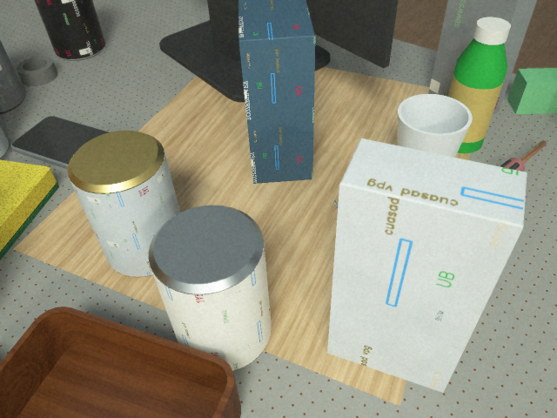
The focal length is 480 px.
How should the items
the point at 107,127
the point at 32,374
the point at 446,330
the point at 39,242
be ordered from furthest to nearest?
the point at 107,127 > the point at 39,242 > the point at 32,374 > the point at 446,330

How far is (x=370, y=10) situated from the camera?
1.546ft

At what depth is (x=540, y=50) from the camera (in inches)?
93.18

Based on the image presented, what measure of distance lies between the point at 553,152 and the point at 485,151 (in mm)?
72

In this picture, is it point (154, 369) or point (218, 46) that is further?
point (218, 46)

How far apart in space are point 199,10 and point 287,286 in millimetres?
582

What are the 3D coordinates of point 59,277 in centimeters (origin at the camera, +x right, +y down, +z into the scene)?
(-19.5, 6.1, 43.1)

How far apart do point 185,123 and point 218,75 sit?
0.099 metres

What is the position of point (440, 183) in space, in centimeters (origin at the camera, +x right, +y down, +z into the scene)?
(8.1, -1.3, 24.1)

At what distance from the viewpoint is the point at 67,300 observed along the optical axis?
41.4cm

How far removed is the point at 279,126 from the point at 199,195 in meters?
0.112

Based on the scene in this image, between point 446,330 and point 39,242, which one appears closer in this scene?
point 446,330

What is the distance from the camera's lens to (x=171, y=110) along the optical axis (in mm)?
609

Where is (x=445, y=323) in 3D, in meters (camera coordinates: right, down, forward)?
(0.100, 0.068, 0.289)

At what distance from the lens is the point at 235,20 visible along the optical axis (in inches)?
24.81

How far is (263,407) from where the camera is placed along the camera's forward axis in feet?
1.125

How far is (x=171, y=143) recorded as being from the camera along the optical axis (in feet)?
1.840

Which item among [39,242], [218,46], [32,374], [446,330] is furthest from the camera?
[218,46]

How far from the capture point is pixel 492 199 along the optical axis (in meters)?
0.231

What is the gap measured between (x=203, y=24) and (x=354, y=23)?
0.336 metres

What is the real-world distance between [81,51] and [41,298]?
0.420 metres

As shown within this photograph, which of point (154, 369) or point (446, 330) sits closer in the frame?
point (446, 330)

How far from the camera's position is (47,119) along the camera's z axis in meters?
0.589
